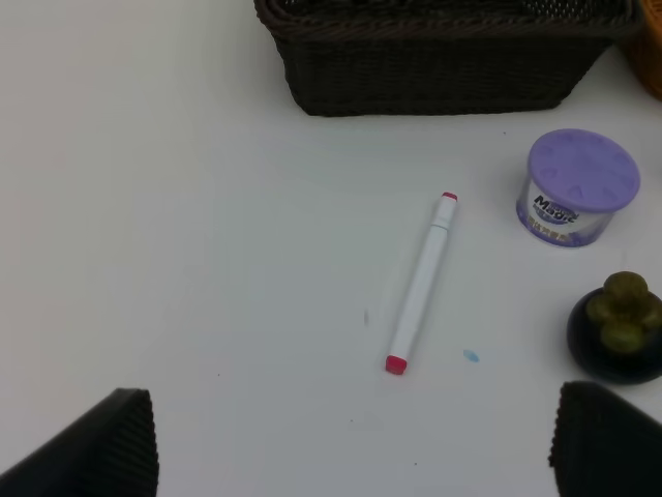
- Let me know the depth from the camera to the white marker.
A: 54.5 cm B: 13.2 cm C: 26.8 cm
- A
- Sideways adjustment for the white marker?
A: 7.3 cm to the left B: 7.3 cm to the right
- B
